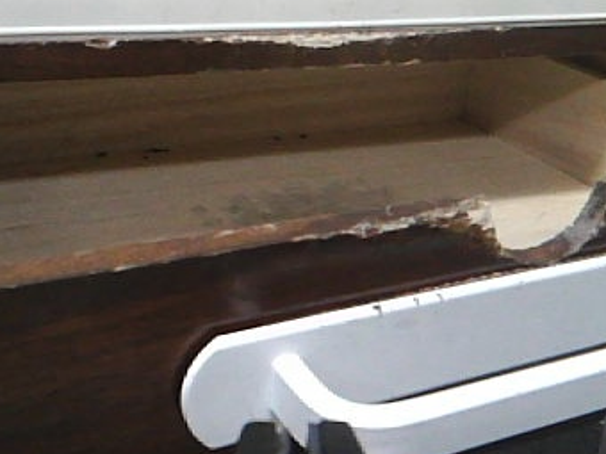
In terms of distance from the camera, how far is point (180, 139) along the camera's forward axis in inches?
16.81

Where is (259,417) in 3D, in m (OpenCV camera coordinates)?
(-0.008, 0.037, 0.168)

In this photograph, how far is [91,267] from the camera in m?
0.151

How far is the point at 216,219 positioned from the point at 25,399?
19.7 centimetres

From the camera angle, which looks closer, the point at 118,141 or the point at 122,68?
the point at 122,68

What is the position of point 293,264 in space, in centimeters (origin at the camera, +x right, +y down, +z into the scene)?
(-0.2, 0.7, 16.4)

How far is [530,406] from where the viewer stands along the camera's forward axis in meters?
0.162

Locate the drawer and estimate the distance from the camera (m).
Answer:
[52, 397], 0.159 m

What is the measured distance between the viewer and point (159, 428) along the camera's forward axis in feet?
0.552

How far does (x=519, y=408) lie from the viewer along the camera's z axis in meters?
0.161

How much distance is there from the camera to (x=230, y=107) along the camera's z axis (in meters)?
0.433

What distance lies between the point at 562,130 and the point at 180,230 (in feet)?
0.660

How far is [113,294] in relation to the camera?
0.153 m

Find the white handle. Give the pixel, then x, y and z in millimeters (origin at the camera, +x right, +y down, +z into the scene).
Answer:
(532, 333), at (49, 23, 187)

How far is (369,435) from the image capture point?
0.484 ft

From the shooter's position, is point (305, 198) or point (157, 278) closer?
point (157, 278)

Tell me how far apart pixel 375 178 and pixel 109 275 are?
0.265 meters

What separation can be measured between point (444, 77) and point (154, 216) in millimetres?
205

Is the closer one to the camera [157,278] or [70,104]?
[157,278]
